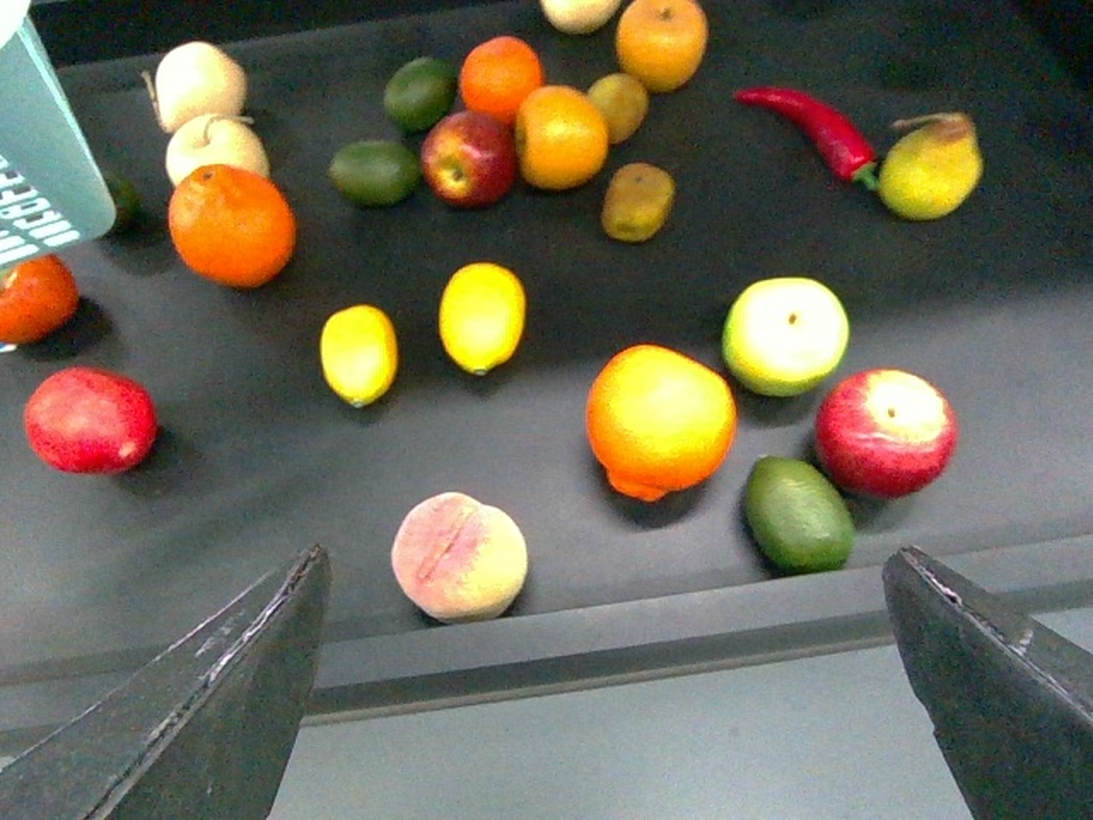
Query: How far should the jaws open to grab the round orange citrus seen at <661, 410> (cm)? A rough figure will do.
Result: 10 centimeters
Query: Work out how far the lemon seen at <484, 306> is from the camera's viewpoint. In cm, please. A rough figure will do.
Result: 50 centimeters
Query: Quick check: width of the lemon seen at <484, 306> (cm)? A rough figure will do.
Result: 6 centimeters
Query: Set the gripper width for the smaller yellow oval fruit seen at <359, 345>: how wide is it (cm)? A rough figure will do.
Result: 6 centimeters
Query: Is it the smaller yellow oval fruit seen at <359, 345> or the red apple seen at <885, 426> that's farther from the camera?
Result: The smaller yellow oval fruit
Query: Let me know the depth of the round orange citrus seen at <661, 410>. In cm, please. A rough figure will do.
Result: 42 centimeters
